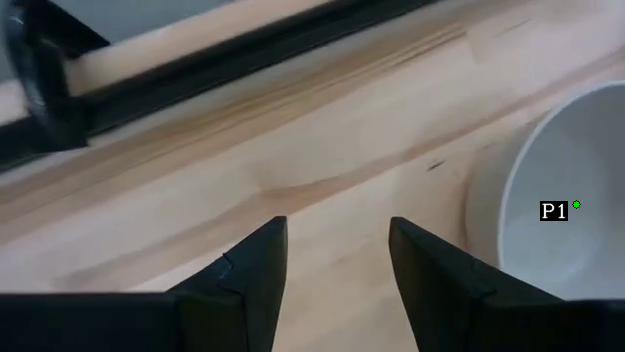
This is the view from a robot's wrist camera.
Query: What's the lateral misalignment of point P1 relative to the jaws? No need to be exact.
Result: Right by 20 centimetres
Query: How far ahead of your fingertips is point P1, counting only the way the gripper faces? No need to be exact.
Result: 13 centimetres
